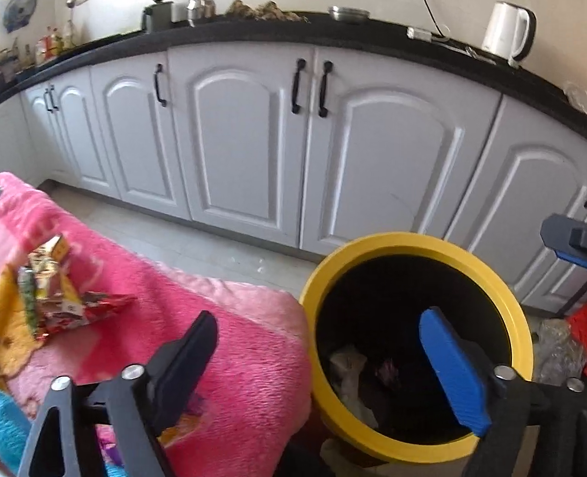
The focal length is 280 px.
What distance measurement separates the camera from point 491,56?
59.3 cm

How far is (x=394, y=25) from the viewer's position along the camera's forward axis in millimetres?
761

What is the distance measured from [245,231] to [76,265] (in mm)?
705

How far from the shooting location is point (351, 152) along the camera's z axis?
618 mm

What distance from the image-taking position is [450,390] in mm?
72

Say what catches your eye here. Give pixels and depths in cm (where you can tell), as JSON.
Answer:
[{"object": "pink blanket", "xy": [242, 363], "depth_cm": 17.4}, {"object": "crumpled snack wrapper", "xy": [56, 292]}, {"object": "yellow-rimmed bin", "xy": [413, 243], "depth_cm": 33.8}]

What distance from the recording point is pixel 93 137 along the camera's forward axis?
86.3 cm

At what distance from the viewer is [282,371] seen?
17.3 cm

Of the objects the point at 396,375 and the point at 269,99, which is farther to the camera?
the point at 269,99

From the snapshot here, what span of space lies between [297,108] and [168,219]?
0.774 meters

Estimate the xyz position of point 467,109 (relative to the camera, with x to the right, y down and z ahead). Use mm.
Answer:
(348, -267, 452)

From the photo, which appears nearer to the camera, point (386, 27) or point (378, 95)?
point (378, 95)

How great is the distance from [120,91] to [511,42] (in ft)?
4.034

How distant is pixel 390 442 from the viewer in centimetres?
17.3

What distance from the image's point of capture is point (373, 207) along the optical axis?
700 millimetres

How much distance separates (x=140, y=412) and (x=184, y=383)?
0.023 meters

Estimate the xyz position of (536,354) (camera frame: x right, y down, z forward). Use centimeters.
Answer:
(81.9, 39.8, 63.7)

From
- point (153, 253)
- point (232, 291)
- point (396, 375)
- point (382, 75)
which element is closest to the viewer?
point (232, 291)
